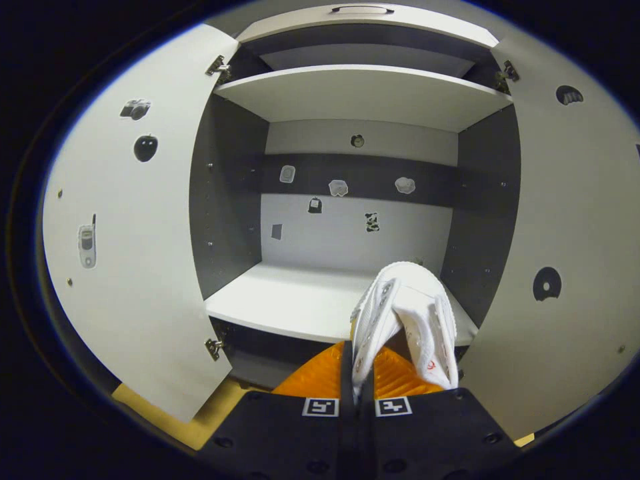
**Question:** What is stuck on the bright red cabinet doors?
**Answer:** The cabinet doors are white, not red, and they have small dark and grey stickers on them.

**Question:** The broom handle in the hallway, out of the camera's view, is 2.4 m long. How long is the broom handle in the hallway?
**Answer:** The broom handle is 2.4 m long.

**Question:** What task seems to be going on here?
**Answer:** The gripper seems to be putting a white item into the open cabinet or taking it out.

**Question:** what is distance of the shoe cabinet at [353, 93] to the camera
**Answer:** about 29.1 centimetres

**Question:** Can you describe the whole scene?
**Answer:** A wide, round-edged view shows a cabinet with both doors open, white shelves, and dark side panels. Small stickers decorate the doors and the back wall of the cabinet. In the foreground, a gripper with orange parts and black-and-white markers is at a white item.

**Question:** Let me know the depth of the point at [407, 320].
**Answer:** about 12.0 centimetres

